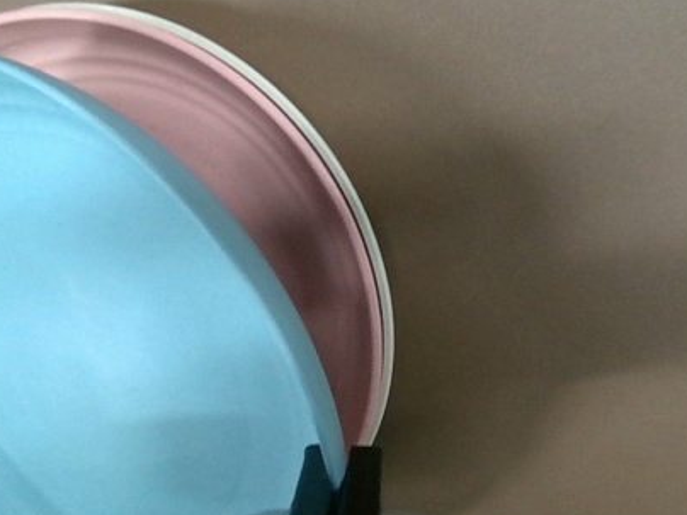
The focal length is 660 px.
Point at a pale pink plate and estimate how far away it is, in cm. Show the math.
Location: (276, 221)
Edge pixels: (49, 5), (393, 347)
Apparent span = √((393 − 49)² + (347 − 5)²) = 485 px
Physical span ≈ 14.7 cm
Depth = focal length × physical span / apparent span = 660 × 14.7 / 485 = 20.0 cm
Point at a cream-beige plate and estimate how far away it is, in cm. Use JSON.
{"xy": [383, 322], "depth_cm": 20.1}
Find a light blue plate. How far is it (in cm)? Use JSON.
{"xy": [45, 337], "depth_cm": 19.4}
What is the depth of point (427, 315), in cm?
22.2
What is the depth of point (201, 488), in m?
0.191
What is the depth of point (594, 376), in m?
0.216
